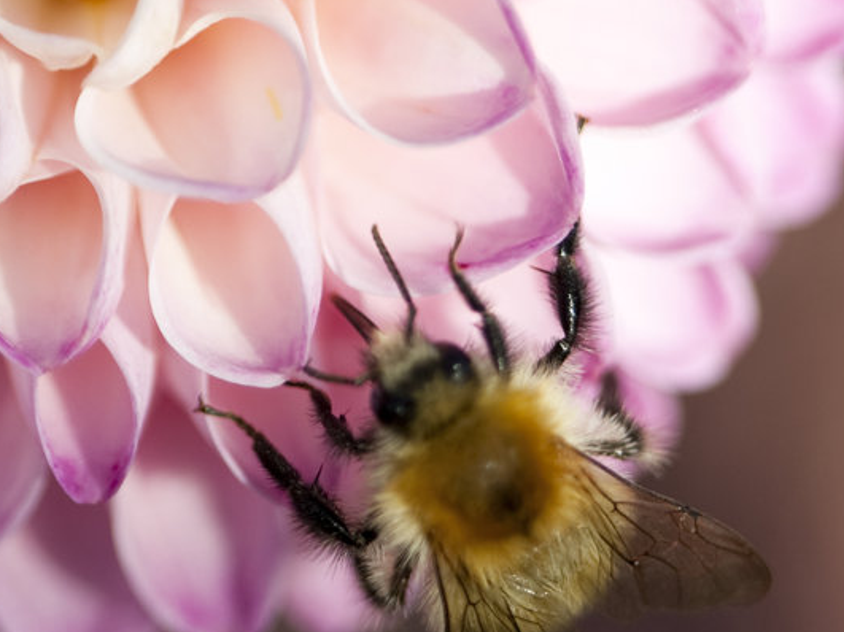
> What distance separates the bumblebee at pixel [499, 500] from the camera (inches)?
3
